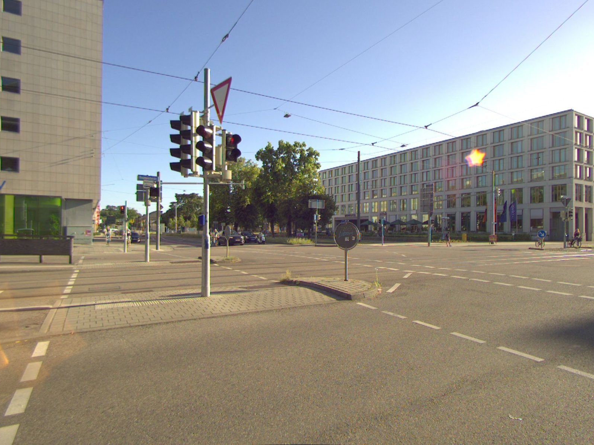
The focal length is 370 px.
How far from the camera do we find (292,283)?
329 inches

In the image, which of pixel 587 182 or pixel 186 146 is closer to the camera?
pixel 186 146

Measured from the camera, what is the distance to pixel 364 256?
59.0ft

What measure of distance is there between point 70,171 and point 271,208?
38161 mm

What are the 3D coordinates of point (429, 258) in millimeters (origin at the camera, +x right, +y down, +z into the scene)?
(6125, 1601, 16879)

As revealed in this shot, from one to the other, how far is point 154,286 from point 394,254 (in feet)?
44.9

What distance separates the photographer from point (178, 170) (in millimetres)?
7161

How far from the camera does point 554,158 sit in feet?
222

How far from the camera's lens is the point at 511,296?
297 inches

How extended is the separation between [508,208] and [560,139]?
15.0m

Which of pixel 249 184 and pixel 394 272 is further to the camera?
pixel 249 184

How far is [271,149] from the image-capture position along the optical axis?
204 ft

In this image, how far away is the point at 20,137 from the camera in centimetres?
3220

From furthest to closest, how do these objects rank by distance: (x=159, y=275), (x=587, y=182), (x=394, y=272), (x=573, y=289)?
(x=587, y=182) → (x=394, y=272) → (x=159, y=275) → (x=573, y=289)

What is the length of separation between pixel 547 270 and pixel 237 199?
70074 mm

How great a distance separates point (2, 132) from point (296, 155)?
4045cm

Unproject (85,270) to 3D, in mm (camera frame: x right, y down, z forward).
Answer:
(-6535, 1442, 11341)

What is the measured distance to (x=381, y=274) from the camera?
10.6 m

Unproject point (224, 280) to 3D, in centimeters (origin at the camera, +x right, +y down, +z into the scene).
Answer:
(-184, 143, 932)

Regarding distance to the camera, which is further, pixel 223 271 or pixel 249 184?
pixel 249 184

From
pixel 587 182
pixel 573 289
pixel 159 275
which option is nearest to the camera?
pixel 573 289

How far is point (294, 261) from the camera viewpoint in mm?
15120

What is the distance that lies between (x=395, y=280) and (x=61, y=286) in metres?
8.04
